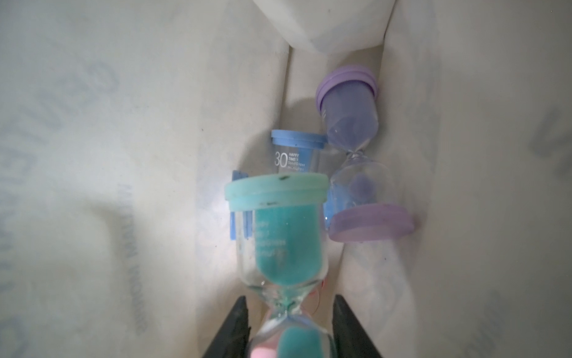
Question: Which is farther from the spot the photo was taken from, the point at (71, 193) or the blue hourglass near (296, 146)?
Answer: blue hourglass near (296, 146)

Question: Give the depth of the point at (165, 122) relative to the camera. (Unit: mm) Number only.
Answer: 102

Question: What's the range from the camera to the point at (290, 139)? (Unit: mm) Number only.
Answer: 146

Question: The point at (235, 348) and the point at (165, 88): which of them is farther from the lens?
Answer: point at (165, 88)

Question: What's the camera's distance to the point at (128, 116)? (Unit: mm) Number only.
Answer: 92

